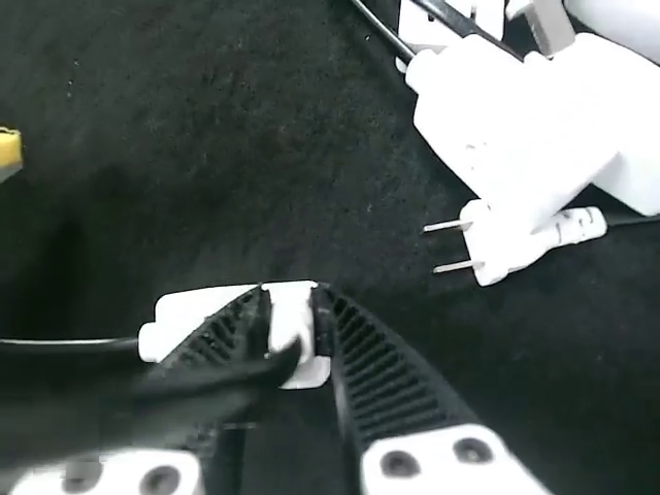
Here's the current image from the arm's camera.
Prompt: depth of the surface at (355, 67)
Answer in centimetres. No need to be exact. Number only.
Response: 16

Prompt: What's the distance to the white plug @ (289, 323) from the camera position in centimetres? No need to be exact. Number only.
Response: 12

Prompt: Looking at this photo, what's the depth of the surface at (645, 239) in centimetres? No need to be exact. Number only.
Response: 14

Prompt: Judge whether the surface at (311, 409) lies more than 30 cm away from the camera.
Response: Nope

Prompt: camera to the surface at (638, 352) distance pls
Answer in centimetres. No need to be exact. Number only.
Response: 13

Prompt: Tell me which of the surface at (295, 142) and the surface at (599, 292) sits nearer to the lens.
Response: surface at (599, 292)

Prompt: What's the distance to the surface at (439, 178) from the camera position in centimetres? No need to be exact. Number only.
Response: 15

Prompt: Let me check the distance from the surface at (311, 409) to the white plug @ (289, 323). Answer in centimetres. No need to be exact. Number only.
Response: 4

